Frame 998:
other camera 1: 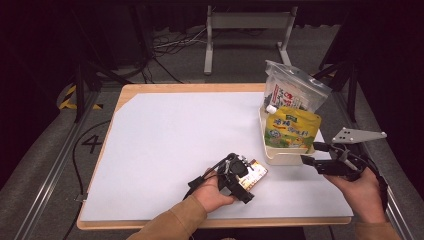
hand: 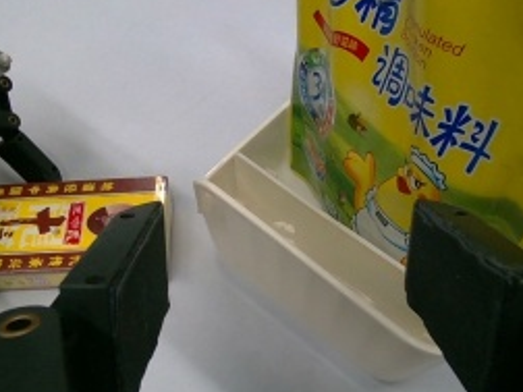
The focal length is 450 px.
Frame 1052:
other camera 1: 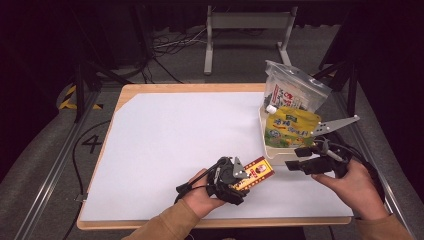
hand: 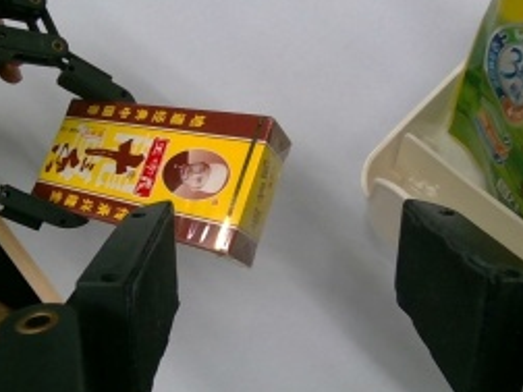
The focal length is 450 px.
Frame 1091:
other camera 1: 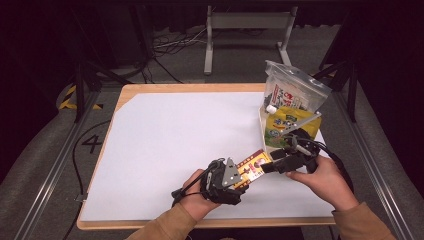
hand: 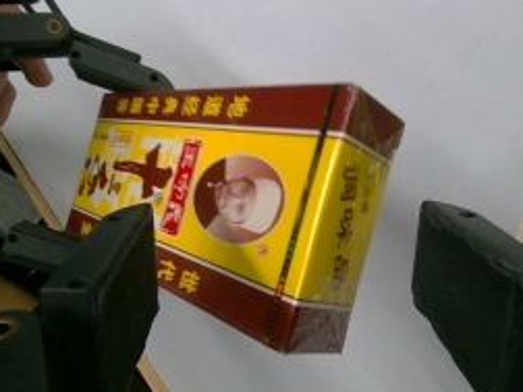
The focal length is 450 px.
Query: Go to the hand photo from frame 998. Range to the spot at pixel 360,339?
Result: Close to 7.2 in.
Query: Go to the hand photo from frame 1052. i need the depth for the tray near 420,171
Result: Estimated at 9.1 in.
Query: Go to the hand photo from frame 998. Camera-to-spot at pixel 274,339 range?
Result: It's 9.3 in away.
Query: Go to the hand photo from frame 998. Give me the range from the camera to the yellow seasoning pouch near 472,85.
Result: The yellow seasoning pouch near 472,85 sits about 5.1 in away.
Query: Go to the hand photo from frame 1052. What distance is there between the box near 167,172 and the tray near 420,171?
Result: Approximately 5.0 in.
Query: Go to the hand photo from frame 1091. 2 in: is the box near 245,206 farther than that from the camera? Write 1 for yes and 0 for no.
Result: 1
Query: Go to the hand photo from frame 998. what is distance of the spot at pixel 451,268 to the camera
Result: The depth is 3.3 in.
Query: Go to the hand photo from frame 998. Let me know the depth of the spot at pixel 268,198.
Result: Estimated at 9.4 in.
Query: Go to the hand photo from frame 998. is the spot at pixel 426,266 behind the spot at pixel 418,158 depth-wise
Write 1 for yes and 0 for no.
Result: 0
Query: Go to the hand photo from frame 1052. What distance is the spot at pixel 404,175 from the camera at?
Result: I'd estimate 9.7 in.
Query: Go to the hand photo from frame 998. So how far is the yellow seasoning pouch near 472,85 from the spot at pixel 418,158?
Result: They're about 1.3 in apart.
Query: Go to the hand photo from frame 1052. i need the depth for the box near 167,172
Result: I'd say 7.6 in.
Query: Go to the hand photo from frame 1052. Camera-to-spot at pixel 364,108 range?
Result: The spot at pixel 364,108 sits about 11.6 in away.
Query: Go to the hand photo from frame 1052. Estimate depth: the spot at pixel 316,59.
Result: About 12.3 in from the camera.
